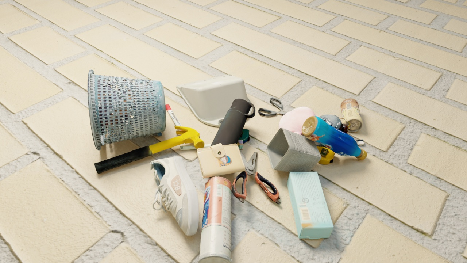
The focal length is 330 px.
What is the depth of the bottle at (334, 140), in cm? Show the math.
Edge pixels: (304, 122), (364, 158)
True size ≈ 19.8 cm
Size in pixels = sqrt((364 - 304)^2 + (158 - 122)^2) = 70 px
Distance from the camera = focal length * true size / size in pixels = 330 * 19.8 / 70 = 93.3 cm
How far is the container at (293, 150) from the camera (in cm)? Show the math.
Edge pixels: (267, 153), (319, 153)
True size ≈ 14.5 cm
Size in pixels = 319 - 267 = 52 px
Distance from the camera = focal length * true size / size in pixels = 330 * 14.5 / 52 = 92.0 cm
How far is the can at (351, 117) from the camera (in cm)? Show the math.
Edge pixels: (346, 98), (354, 132)
True size ≈ 11.4 cm
Size in pixels = sqrt((354 - 346)^2 + (132 - 98)^2) = 35 px
Distance from the camera = focal length * true size / size in pixels = 330 * 11.4 / 35 = 107.5 cm
